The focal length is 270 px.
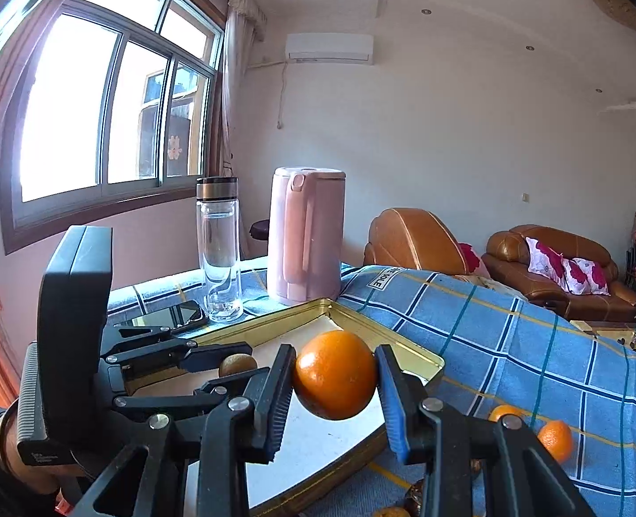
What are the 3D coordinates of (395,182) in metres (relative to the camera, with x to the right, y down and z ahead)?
(0.696, -0.706, 2.345)

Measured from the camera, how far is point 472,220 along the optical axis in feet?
7.620

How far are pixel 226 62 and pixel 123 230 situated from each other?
156.7 cm

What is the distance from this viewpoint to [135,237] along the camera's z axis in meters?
1.226

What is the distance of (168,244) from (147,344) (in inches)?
62.91

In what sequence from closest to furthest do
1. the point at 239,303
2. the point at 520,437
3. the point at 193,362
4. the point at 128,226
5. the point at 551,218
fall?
1. the point at 520,437
2. the point at 193,362
3. the point at 239,303
4. the point at 128,226
5. the point at 551,218

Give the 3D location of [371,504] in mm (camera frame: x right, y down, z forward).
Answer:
(37, 182, 138)

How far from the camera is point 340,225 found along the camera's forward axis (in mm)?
453

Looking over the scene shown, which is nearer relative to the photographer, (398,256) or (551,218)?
(398,256)

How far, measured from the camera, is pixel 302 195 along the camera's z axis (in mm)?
349

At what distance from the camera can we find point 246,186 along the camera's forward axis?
8.263 feet

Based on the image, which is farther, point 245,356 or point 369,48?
point 369,48

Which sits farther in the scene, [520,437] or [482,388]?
[482,388]

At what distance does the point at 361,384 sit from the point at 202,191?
0.339 m

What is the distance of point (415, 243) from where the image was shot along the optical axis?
4.091ft

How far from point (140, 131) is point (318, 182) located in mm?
1575

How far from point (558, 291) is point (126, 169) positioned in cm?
307.0

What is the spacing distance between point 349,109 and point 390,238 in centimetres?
139.5

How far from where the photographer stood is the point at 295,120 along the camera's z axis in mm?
2286

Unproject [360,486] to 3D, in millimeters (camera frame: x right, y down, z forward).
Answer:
(31, 176, 154)

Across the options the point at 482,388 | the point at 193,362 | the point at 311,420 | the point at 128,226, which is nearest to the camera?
the point at 193,362

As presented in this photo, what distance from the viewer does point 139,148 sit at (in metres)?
1.321

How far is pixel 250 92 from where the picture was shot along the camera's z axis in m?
2.234
